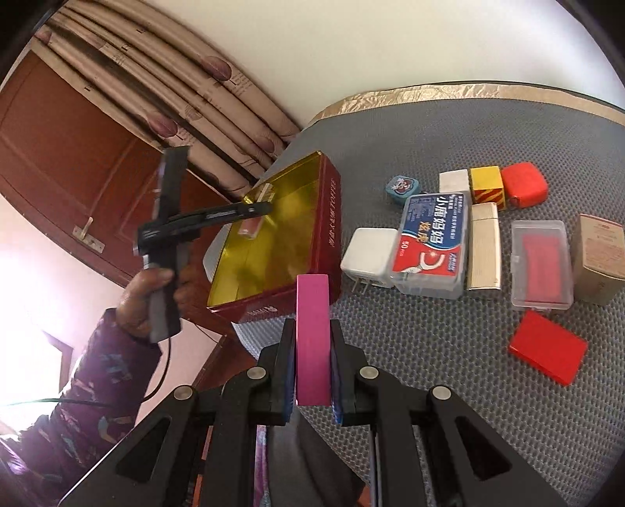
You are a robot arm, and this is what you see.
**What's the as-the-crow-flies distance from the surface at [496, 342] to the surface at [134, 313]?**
34.8cm

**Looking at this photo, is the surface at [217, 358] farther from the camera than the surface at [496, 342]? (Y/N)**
Y

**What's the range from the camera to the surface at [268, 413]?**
6.6cm

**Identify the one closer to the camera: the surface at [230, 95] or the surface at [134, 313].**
the surface at [134, 313]

